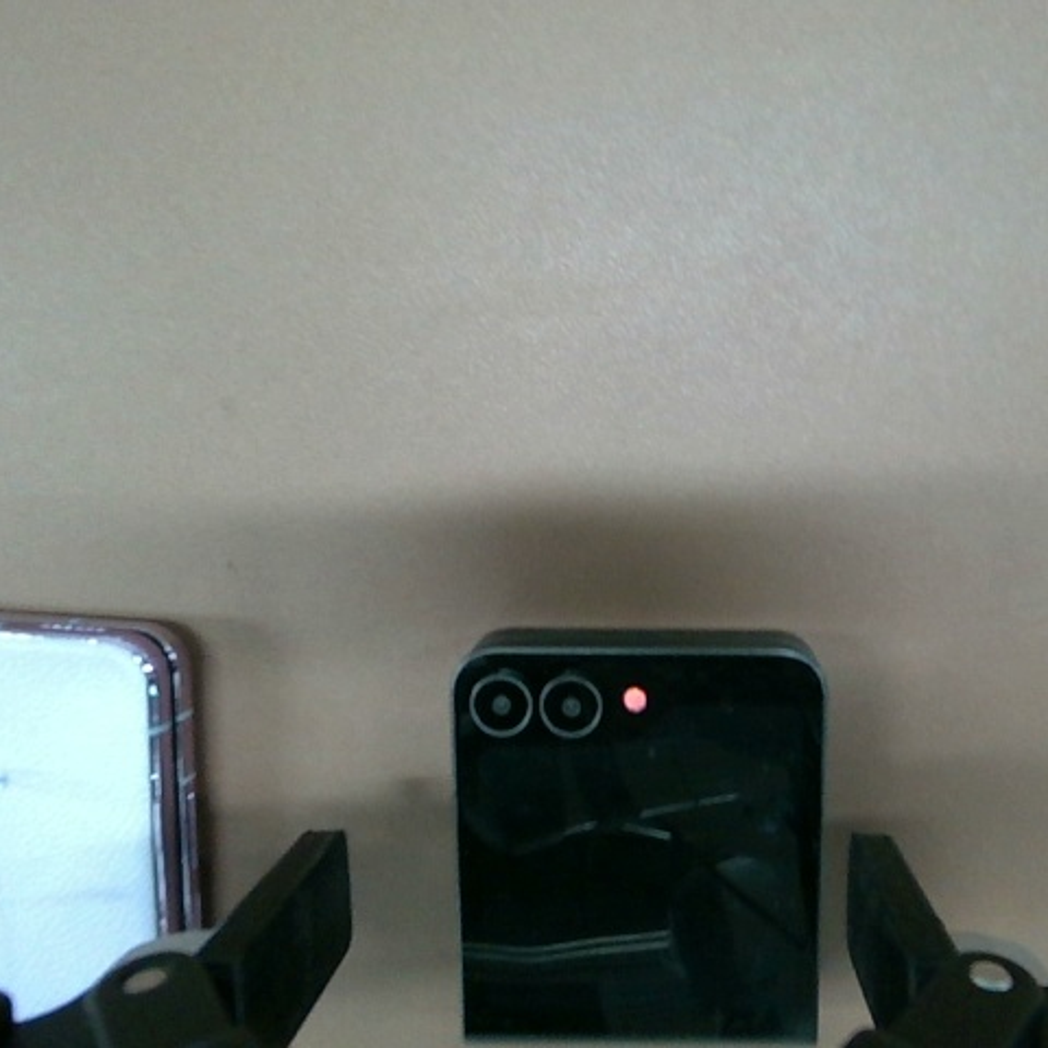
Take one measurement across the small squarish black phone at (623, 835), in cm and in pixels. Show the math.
Real span ≈ 6.8 cm
Opposite edges: (456, 832), (819, 839)
Span in the image = √((819 - 456)² + (839 - 832)²) = 363 px
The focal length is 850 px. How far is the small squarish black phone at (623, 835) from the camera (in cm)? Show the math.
Distance from the camera = focal length × real span / span in the image = 850 × 6.8 / 363 = 15.9 cm
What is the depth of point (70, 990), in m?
0.170
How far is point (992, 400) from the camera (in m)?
0.163
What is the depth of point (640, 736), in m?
0.156
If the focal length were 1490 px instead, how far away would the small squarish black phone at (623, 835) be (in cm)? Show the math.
Distance from the camera = focal length × real span / span in the image = 1490 × 6.8 / 363 = 27.9 cm
